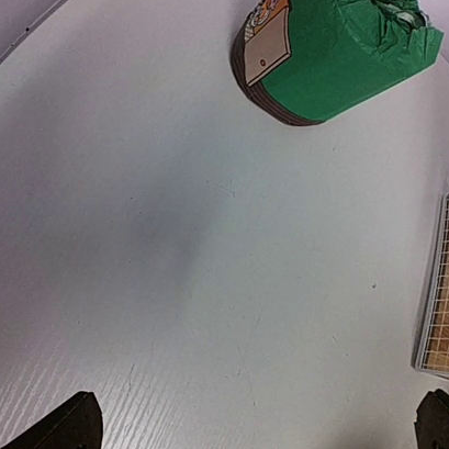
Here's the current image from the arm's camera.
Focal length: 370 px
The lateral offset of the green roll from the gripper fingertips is 4 cm right.
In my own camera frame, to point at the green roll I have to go up.
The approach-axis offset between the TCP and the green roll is 17 cm.
